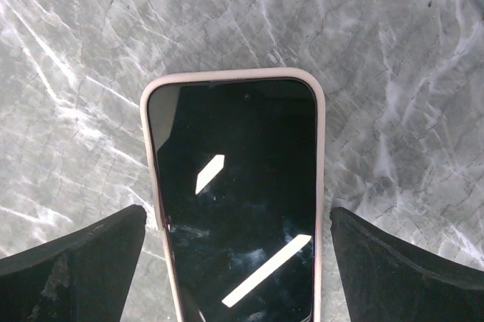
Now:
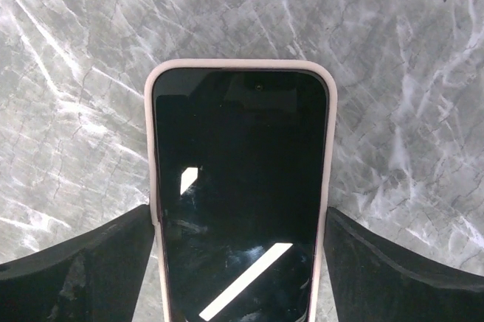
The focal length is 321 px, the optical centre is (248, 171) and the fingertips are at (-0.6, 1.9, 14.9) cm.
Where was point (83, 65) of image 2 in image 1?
[78, 74]
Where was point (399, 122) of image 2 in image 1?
[383, 130]
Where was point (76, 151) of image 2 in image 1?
[75, 153]
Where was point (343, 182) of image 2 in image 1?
[327, 188]
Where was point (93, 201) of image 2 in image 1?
[92, 199]
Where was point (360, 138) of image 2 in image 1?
[343, 145]
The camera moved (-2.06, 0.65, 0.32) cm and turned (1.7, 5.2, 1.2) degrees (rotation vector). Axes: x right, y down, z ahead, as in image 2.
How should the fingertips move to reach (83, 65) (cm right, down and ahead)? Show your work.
In image 1: (78, 74)
Lens distortion: small
Without the rotation = (78, 74) rotated by (-1.7, -5.2, -1.2) degrees = (38, 83)
Shift in x = 38 - 83 = -45 px
Pixels from centre = 38 - 248 = -210 px
Depth = (focal length * move right - pixels from centre * move ahead) / shift = (321 * (-2.06) - (-210) * 0.32) / (-45) = (-661.26 - (-67.2)) / (-45) = -594.06 / (-45) = 13.2 cm
Right of the camera = (x - centre x) * depth / focal length = (83 - 248) * 13.2 / 321 = -6.8 cm
Down from the camera = (y - centre y) * depth / focal length = (65 - 171) * 13.2 / 321 = -4.4 cm
From the fingertips = (right, down, depth) - fingertips = (-6.8, -4.4, 13.2) - (-0.6, 1.9, 14.9) = (-6.2, -6.3, -1.7) cm
Between the fingers? no
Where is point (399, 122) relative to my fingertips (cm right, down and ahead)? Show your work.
In image 1: (383, 130)
Lens distortion: small
Without the rotation = (383, 130) rotated by (-1.7, -5.2, -1.2) degrees = (349, 138)
Shift in x = 349 - 399 = -50 px
Pixels from centre = 349 - 248 = 101 px
Depth = (focal length * move right - pixels from centre * move ahead) / shift = (321 * (-2.06) - 101 * 0.32) / (-50) = (-661.26 - 32.32) / (-50) = -693.58 / (-50) = 13.9 cm
Right of the camera = (x - centre x) * depth / focal length = (399 - 248) * 13.9 / 321 = 6.5 cm
Down from the camera = (y - centre y) * depth / focal length = (122 - 171) * 13.9 / 321 = -2.1 cm
From the fingertips = (right, down, depth) - fingertips = (6.5, -2.1, 13.9) - (-0.6, 1.9, 14.9) = (7.1, -4.0, -1.0) cm
Between the fingers? no
